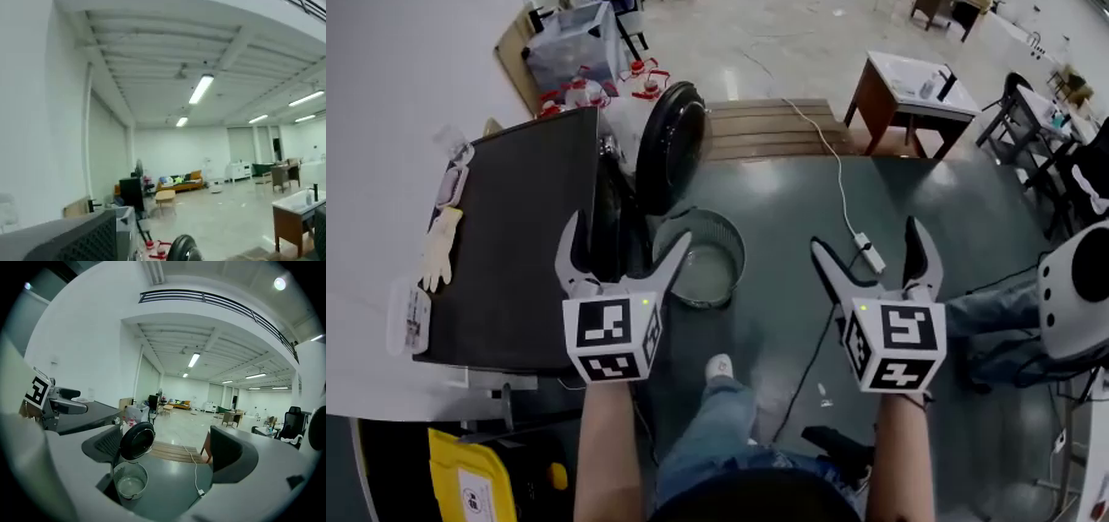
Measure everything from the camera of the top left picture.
Question: How far into the scene is the surface at (192, 127), counting from the camera (meters)? A rough figure will do. Reply in plain English.
Answer: It's about 6.0 meters away.

Question: Quick one: depth of the surface at (243, 192) (meters)? A rough figure will do. Reply in plain English.
Answer: That's 4.0 meters.

Question: Seen from the camera, which is farther off, the surface at (323, 59) or the surface at (241, 118)? Reply in plain English.
Answer: The surface at (241, 118) is further away.

Question: Which is more close to camera, the surface at (190, 115) or the surface at (160, 48)? Reply in plain English.
Answer: The surface at (160, 48), it seems.

Question: Does the surface at (292, 229) sit beyond the 0.4 meters mark from the camera?
Answer: Yes.

